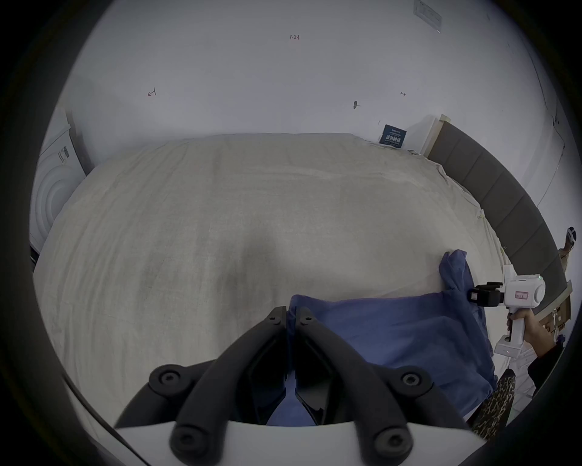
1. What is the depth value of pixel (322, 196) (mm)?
402 mm.
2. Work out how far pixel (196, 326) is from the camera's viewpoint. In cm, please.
19.8 cm.
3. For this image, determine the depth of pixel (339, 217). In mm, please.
364 mm.
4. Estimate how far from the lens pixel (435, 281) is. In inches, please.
11.3 in.
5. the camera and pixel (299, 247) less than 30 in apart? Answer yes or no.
Yes.
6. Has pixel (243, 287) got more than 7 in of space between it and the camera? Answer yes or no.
Yes.
